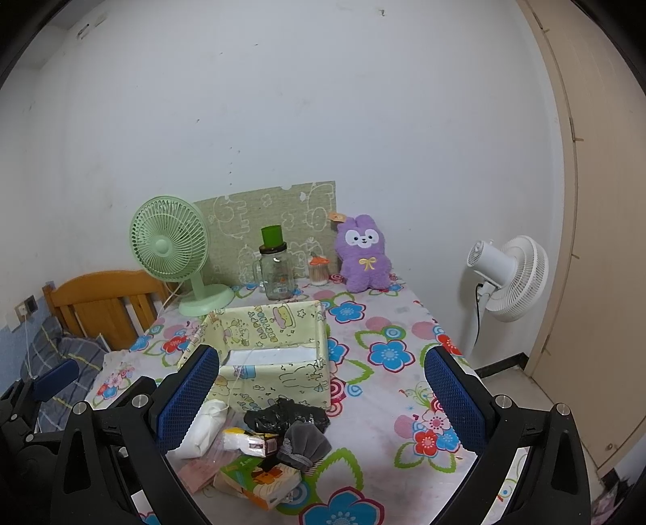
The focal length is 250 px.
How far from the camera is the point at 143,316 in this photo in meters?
0.759

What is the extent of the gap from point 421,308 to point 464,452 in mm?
353

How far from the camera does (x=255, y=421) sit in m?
0.255

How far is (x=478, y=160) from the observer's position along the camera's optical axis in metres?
0.660

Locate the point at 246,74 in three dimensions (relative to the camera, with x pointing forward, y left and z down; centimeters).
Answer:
(52.6, 21.8, -59.5)

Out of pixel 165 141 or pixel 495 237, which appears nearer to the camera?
pixel 165 141

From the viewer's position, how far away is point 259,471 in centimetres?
19.2

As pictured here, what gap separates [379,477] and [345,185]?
0.682 m

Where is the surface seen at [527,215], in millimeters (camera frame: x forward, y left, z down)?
(739, -849, -250)

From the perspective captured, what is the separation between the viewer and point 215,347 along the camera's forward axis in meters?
0.382

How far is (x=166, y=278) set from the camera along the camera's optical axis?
21.07 inches

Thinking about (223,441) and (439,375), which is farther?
(223,441)

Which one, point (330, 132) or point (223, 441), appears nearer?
point (223, 441)

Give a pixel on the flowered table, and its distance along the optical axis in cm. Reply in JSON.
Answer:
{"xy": [388, 322], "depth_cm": 49.2}

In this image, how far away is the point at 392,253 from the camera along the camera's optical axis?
76.7cm

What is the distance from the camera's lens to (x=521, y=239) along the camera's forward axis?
2.004 feet

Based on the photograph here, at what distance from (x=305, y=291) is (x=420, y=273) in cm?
40.0

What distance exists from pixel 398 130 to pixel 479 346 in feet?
3.210
